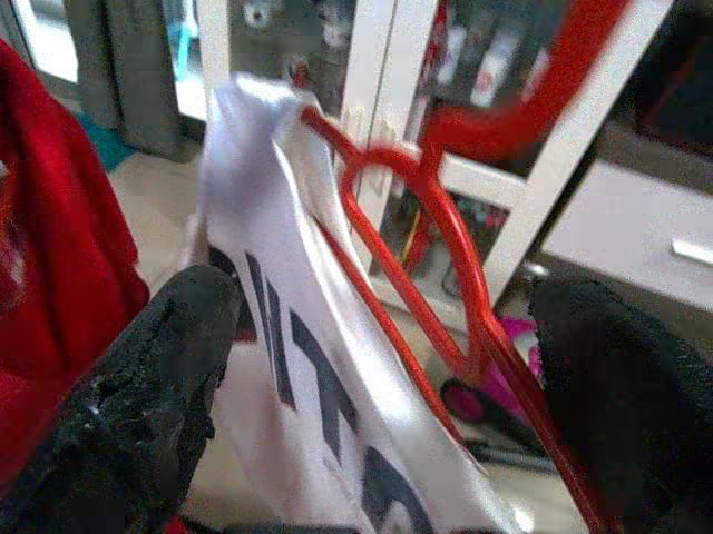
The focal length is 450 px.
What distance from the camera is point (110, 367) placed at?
6.4 cm

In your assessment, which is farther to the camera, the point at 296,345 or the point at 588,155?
the point at 588,155

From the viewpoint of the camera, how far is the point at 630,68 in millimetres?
623

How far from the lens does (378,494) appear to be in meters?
0.182

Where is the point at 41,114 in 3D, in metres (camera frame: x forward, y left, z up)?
(0.239, 0.166, 0.078)

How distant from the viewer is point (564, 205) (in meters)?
0.811

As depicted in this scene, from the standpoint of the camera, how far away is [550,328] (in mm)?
89

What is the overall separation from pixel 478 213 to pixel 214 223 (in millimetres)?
701

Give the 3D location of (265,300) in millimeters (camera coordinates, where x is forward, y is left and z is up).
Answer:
(247, 49, -21)

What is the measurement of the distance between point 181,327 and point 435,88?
78.5cm

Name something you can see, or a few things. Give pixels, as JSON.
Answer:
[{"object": "red hanger", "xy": [446, 234]}]

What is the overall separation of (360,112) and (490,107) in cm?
22.6

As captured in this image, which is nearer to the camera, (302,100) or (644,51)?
(302,100)

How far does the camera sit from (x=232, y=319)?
0.098 meters

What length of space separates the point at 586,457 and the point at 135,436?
73 millimetres

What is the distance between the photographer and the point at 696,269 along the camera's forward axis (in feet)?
2.599

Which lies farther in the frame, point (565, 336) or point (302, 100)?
point (302, 100)

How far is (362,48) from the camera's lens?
74.4 centimetres
